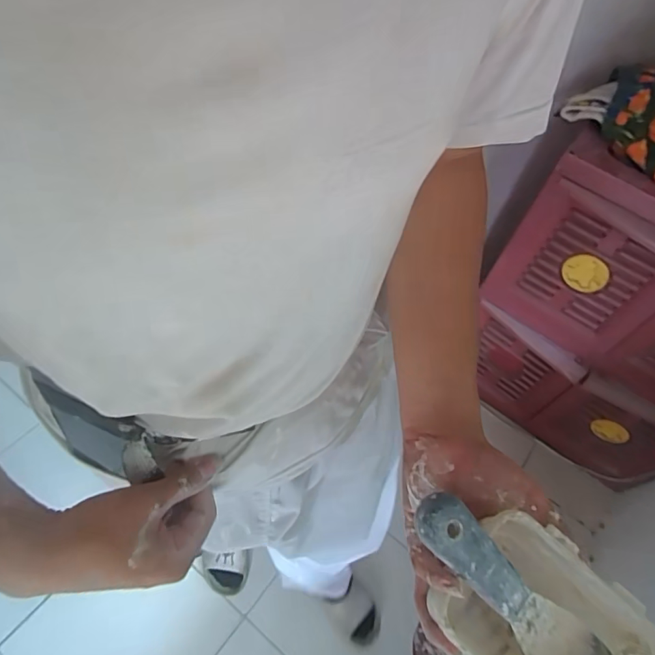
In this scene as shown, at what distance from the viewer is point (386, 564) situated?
1.237m

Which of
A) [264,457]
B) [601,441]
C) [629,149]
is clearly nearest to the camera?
[264,457]

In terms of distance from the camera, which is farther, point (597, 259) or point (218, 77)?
point (597, 259)

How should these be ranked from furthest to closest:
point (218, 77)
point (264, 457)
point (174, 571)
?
point (264, 457)
point (174, 571)
point (218, 77)

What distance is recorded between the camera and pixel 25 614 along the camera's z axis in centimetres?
108.6

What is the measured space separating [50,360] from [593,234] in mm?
1041

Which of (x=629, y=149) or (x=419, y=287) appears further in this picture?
(x=629, y=149)

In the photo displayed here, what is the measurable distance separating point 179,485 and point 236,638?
3.261 feet

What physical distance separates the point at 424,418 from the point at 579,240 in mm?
826

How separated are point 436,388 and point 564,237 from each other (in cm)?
81.5

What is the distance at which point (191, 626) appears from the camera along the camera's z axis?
3.664 feet

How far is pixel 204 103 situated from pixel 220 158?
0.78 inches

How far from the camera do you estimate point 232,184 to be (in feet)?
0.593

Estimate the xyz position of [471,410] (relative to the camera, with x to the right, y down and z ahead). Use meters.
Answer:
(0.111, 0.066, 0.363)

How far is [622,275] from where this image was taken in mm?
991

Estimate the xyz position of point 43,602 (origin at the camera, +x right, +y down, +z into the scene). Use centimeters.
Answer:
(-70.2, 67.9, 111.0)

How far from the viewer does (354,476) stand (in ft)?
1.796

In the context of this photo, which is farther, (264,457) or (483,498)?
(264,457)

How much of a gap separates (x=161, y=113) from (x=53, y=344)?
0.125 meters

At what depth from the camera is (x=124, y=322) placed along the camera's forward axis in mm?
213

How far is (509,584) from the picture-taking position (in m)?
0.290

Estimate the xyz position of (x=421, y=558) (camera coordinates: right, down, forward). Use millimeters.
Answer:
(62, 155, 308)

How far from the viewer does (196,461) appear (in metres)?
0.359
